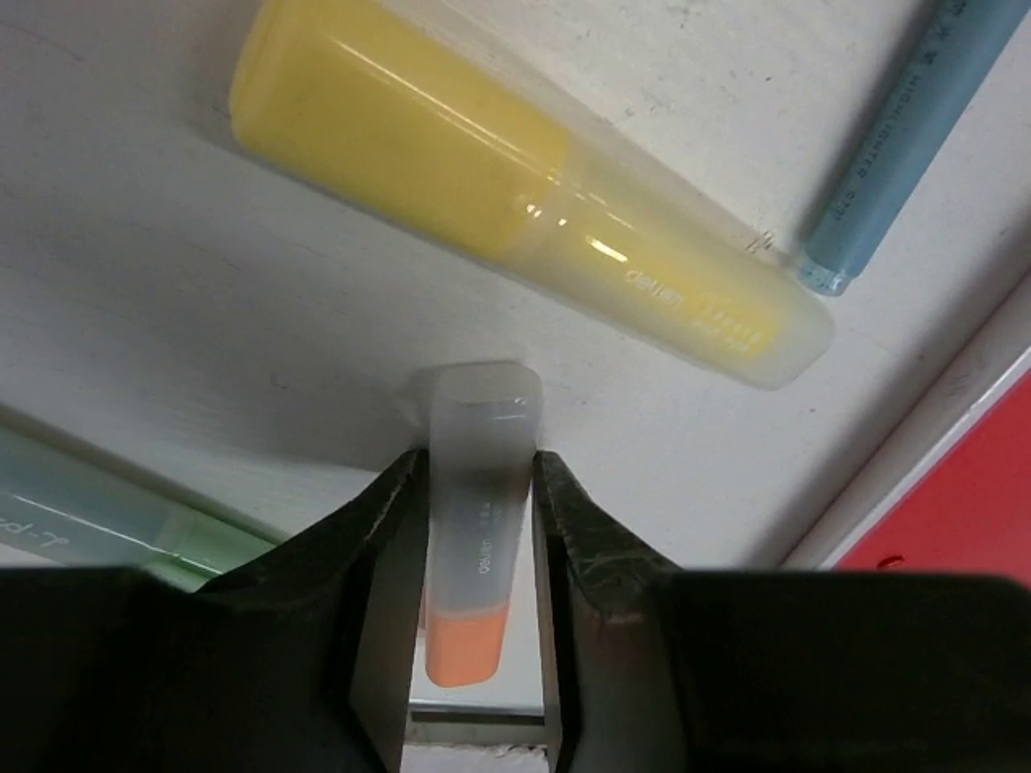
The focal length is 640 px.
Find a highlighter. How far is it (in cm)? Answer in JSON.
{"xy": [348, 97], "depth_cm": 7.7}
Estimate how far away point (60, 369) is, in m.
0.117
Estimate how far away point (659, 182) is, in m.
0.112
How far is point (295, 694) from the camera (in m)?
0.063
